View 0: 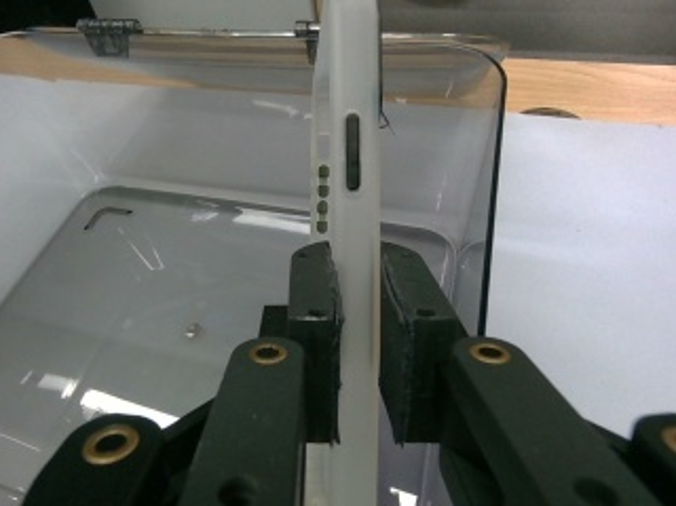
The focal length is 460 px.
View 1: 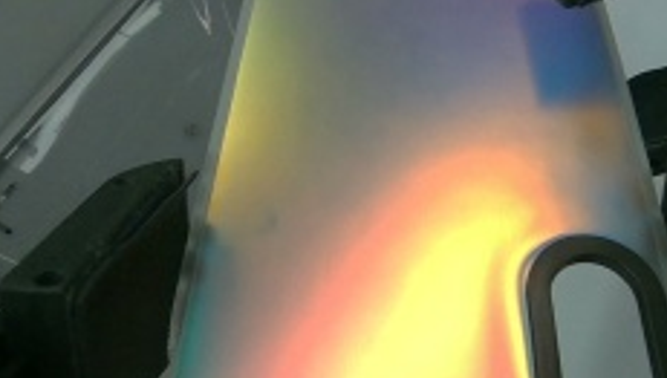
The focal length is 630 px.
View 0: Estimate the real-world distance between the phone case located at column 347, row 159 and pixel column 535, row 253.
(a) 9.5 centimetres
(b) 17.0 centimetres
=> b
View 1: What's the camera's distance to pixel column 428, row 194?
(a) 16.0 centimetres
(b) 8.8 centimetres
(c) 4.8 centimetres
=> b
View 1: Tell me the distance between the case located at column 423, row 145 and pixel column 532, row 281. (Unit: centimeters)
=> 2.5 centimetres
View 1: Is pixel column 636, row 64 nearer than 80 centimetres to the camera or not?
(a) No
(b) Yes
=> b
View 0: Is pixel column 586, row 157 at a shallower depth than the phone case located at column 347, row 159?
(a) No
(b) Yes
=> a
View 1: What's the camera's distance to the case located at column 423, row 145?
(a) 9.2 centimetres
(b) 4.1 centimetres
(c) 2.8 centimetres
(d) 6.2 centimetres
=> a
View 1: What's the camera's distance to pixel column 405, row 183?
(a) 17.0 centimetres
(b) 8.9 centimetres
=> b
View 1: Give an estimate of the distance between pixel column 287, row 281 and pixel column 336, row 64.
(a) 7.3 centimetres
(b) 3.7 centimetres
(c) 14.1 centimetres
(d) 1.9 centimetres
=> b
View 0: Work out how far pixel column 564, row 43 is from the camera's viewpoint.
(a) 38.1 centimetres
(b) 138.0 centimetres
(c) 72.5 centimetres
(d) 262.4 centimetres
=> b
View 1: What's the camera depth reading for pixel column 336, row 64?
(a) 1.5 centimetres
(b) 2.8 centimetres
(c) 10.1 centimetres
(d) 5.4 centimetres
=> c
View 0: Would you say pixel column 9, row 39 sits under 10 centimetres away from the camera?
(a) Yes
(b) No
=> b
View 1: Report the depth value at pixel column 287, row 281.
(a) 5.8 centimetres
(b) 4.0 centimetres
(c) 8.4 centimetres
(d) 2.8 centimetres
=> c
